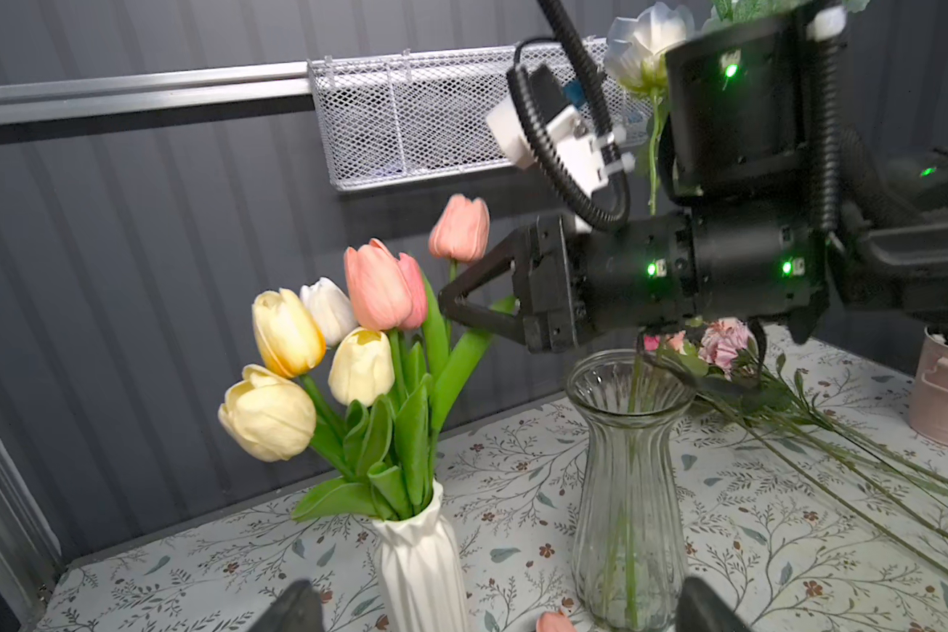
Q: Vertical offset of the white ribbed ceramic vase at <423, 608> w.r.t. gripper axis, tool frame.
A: down by 23 cm
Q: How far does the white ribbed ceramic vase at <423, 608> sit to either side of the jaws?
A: left by 5 cm
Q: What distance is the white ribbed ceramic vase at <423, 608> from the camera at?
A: approximately 34 cm
